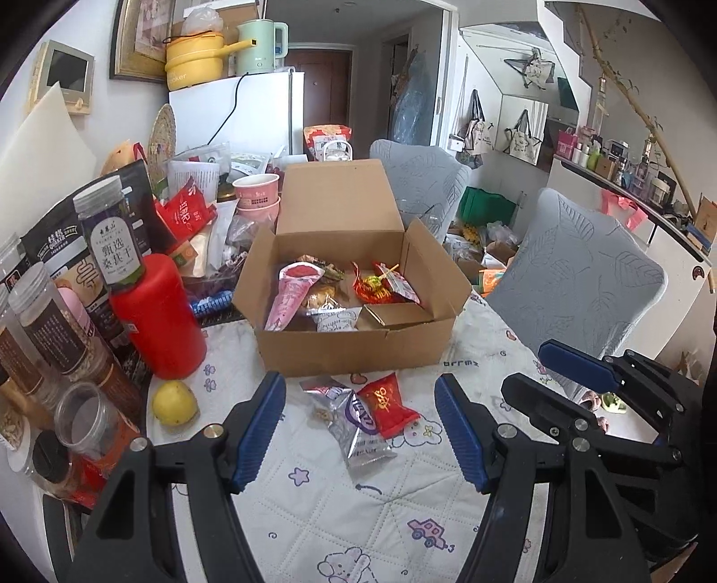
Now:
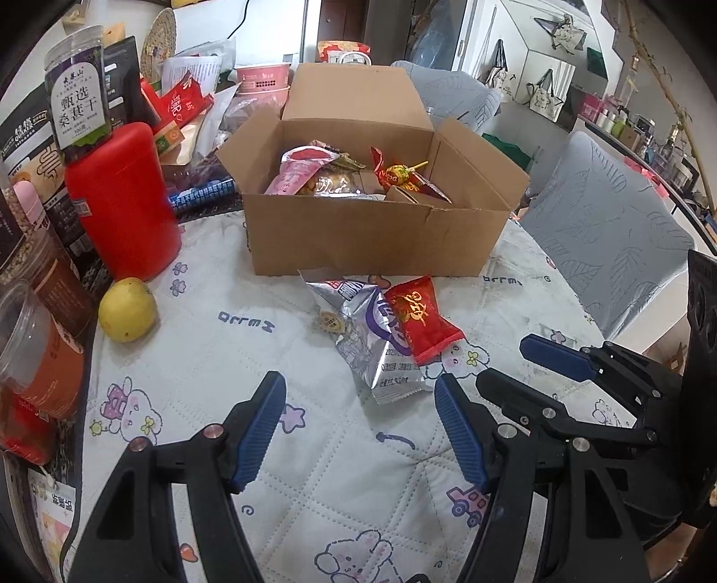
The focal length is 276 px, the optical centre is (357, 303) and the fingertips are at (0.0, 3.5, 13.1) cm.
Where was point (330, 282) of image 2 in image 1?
[320, 389]
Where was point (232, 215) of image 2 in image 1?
[244, 323]
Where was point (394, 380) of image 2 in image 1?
[365, 451]
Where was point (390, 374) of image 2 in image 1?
[361, 448]
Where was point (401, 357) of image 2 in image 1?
[369, 437]
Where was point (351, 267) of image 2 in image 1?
[337, 370]
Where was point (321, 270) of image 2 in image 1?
[314, 377]
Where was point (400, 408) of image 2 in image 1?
[371, 468]
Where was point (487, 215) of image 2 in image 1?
[435, 325]
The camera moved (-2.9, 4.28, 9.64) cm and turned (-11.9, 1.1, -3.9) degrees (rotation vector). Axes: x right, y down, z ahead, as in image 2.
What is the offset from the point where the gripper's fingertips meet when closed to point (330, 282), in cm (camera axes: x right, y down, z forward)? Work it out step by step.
In image 1: (320, 389)
Lens distortion: too large to triangulate
Depth ≈ 19.1 cm
Right of the camera = (x - centre x) × depth / focal length = (330 - 357) × 19.1 / 276 = -1.9 cm
Down from the camera = (y - centre y) × depth / focal length = (282 - 303) × 19.1 / 276 = -1.5 cm
From the fingertips = (right, down, depth) - fingertips = (-1.9, -1.5, 19.1) - (0.0, 3.5, 13.1) = (-1.9, -5.0, 6.0) cm
Between the fingers? no
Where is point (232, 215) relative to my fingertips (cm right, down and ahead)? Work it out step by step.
In image 1: (244, 323)
Lens distortion: too large to triangulate
Depth ≈ 29.8 cm
Right of the camera ≈ -15.1 cm
Down from the camera ≈ -10.7 cm
From the fingertips = (right, down, depth) - fingertips = (-15.1, -10.7, 29.8) - (0.0, 3.5, 13.1) = (-15.1, -14.2, 16.7) cm
Between the fingers? no
